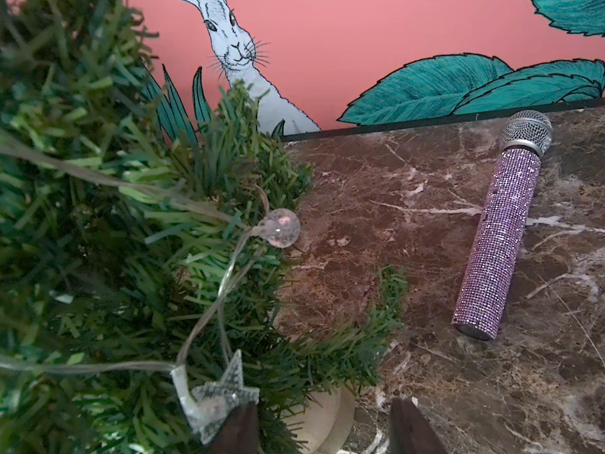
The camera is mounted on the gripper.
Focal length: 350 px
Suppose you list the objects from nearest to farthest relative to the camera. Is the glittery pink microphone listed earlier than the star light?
No.
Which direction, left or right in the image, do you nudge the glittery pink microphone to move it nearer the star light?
Left.
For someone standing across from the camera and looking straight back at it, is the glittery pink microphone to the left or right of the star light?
Left.
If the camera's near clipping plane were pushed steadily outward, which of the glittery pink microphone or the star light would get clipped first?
The star light.
